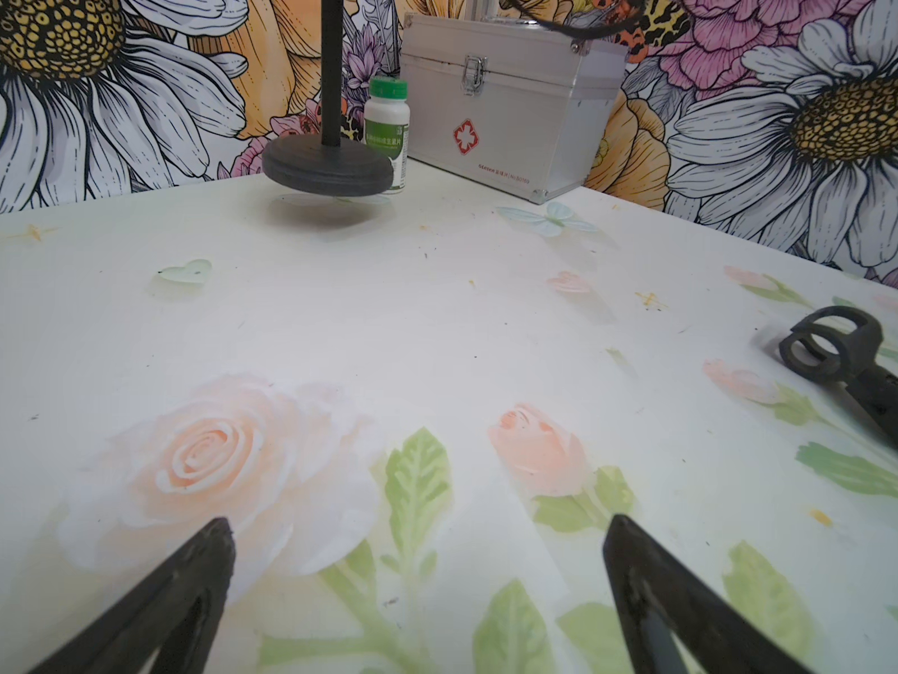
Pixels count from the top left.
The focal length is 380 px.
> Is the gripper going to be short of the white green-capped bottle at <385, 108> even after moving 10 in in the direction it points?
yes
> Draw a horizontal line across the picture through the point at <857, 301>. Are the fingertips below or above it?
In the picture, the fingertips are below the point at <857, 301>.
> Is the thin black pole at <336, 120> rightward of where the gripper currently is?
no
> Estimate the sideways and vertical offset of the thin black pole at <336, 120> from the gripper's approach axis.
The sideways and vertical offset from the gripper's axis to the thin black pole at <336, 120> is 76 mm to the left and 89 mm up.
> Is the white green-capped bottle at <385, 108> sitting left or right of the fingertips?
For the white green-capped bottle at <385, 108>, it's left.
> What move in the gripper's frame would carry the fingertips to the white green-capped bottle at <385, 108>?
Move the gripper 41 mm to the left, 100 mm up and 398 mm forward.
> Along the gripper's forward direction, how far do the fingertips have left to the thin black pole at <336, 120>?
Roughly 308 mm.
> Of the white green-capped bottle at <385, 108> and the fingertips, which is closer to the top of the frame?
The white green-capped bottle at <385, 108> is closer to the top edge than the fingertips.
